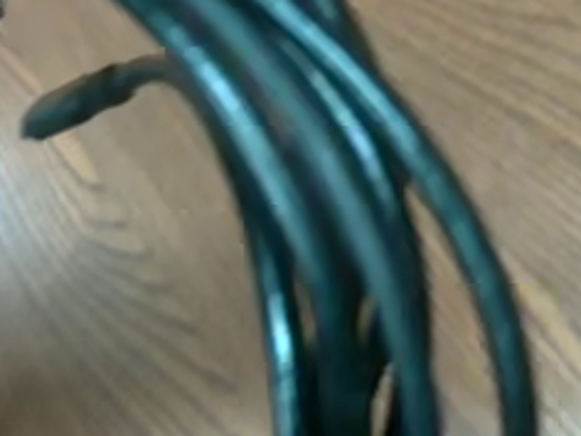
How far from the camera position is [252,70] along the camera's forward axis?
9.2 centimetres

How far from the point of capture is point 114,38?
2.007 feet

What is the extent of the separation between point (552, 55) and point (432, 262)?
0.14 metres

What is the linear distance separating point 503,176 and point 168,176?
0.22 metres

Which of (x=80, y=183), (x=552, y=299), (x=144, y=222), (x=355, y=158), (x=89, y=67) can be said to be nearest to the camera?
(x=355, y=158)

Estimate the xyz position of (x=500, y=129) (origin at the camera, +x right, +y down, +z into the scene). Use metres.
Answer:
(0.122, -0.051, 0.450)

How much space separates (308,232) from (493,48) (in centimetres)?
41.5

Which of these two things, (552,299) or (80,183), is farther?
(80,183)

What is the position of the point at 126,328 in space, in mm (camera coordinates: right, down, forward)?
(-99, 69, 507)

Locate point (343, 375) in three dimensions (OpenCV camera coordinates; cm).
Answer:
(0.6, 1.8, 9.0)

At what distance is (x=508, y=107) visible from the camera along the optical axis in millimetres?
453

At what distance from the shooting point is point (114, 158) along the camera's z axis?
56.5 cm

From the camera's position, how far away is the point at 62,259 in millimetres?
550

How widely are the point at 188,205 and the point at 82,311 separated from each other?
0.312 feet

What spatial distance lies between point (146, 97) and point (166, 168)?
0.207 ft

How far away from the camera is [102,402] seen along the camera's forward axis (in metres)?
0.49

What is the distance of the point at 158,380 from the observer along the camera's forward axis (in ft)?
1.58

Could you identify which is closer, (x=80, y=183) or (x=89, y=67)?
(x=80, y=183)

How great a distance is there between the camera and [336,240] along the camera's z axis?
0.09 m

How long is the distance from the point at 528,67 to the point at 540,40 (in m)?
0.02

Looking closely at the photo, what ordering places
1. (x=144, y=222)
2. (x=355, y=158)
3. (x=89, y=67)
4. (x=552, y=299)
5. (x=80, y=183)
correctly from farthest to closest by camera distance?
(x=89, y=67)
(x=80, y=183)
(x=144, y=222)
(x=552, y=299)
(x=355, y=158)

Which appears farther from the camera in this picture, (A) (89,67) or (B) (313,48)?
(A) (89,67)

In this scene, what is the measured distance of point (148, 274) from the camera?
515mm
